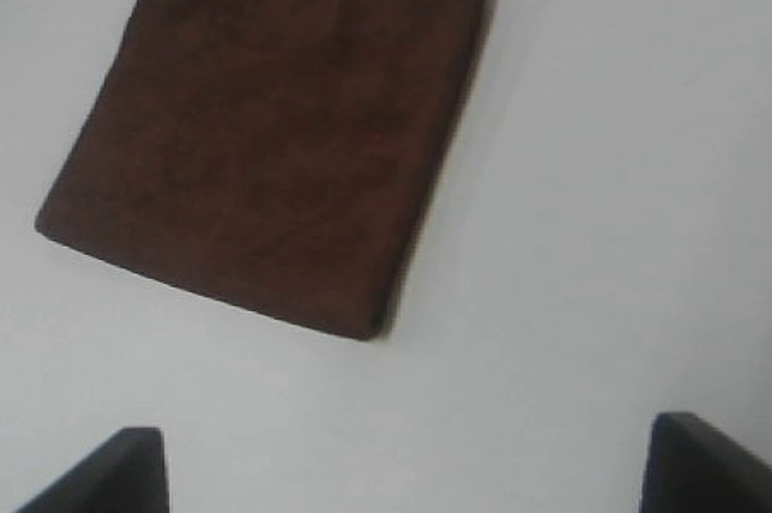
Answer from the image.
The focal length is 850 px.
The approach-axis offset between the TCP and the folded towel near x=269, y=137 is 0.249 m.
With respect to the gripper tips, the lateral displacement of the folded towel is 0.048 m to the left.
